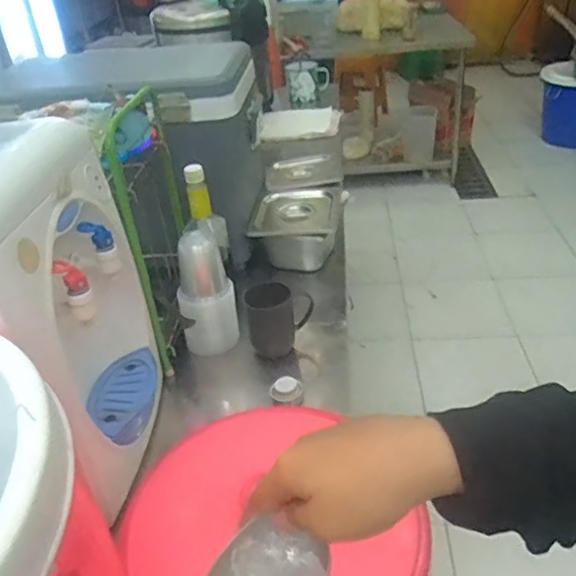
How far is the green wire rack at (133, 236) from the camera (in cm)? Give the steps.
Opposite edges: (114, 113), (174, 375)
True span ~ 41.2 cm
Span in pixels = sqrt((174 - 114)**2 + (375 - 113)**2) = 269 px
Focal length ~ 580 px
Depth = focal length * true span / span in pixels = 580 * 41.2 / 269 = 88.8 cm
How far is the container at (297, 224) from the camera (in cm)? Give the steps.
Opposite edges: (248, 229), (338, 229)
True span ~ 18.2 cm
Span in pixels = 338 - 248 = 90 px
Depth = focal length * true span / span in pixels = 580 * 18.2 / 90 = 117.3 cm
